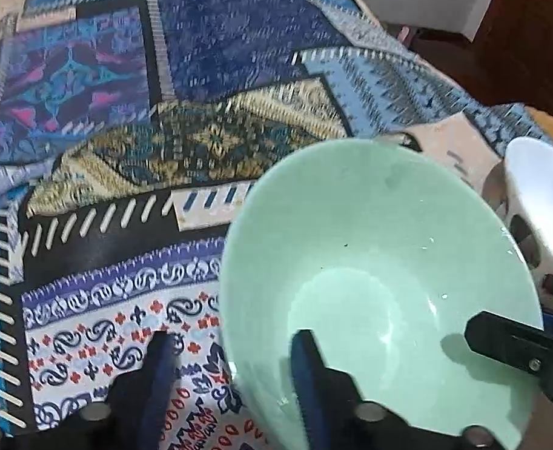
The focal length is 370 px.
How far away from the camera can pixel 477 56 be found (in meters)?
1.820

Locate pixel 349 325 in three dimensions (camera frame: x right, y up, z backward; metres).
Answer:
(0.033, -0.043, -0.156)

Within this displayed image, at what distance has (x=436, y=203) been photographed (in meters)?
0.165

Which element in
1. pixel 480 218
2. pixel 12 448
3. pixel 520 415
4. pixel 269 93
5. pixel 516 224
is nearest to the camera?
pixel 12 448

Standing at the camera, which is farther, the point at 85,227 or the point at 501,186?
the point at 501,186

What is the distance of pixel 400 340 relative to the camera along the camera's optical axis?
0.158 meters

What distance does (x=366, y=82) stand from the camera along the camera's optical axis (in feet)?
1.126

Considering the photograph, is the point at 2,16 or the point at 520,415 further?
the point at 2,16

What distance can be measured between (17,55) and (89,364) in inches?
16.90

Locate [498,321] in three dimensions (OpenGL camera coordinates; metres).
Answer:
(0.095, -0.038, -0.134)

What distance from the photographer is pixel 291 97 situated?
334mm

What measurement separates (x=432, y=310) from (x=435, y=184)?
59 mm

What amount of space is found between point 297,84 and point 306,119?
43mm

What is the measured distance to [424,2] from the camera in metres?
1.613

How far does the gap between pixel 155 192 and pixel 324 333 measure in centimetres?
10.4

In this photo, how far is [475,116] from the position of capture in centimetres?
28.2

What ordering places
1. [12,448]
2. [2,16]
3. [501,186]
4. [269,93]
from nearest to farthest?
[12,448], [501,186], [269,93], [2,16]

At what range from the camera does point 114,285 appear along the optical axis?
15.0 cm

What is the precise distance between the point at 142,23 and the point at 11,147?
24.1 centimetres

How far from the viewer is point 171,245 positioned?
0.528 ft

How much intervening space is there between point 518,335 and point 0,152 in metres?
0.394

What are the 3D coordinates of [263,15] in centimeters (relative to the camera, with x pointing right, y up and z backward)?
(-0.9, 24.6, -38.8)

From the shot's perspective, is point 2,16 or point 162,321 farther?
point 2,16
